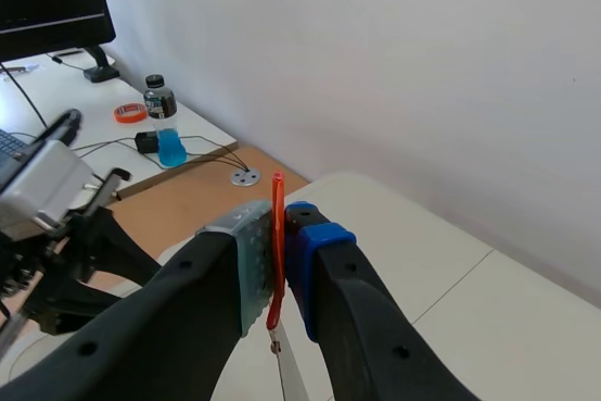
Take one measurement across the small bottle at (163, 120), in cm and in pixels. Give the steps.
Physical size ≈ 22.8 cm
Edges: (154, 75), (173, 167)
Size in pixels = sqrt((173 - 154)^2 + (167 - 75)^2) = 94 px
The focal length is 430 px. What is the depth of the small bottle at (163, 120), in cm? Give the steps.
Depth = focal length * physical size / size in pixels = 430 * 22.8 / 94 = 104.3 cm
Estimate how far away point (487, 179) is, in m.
0.702
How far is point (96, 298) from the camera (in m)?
0.275
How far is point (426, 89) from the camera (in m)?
0.708
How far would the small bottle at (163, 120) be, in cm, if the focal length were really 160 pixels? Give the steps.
Depth = focal length * physical size / size in pixels = 160 * 22.8 / 94 = 38.8 cm
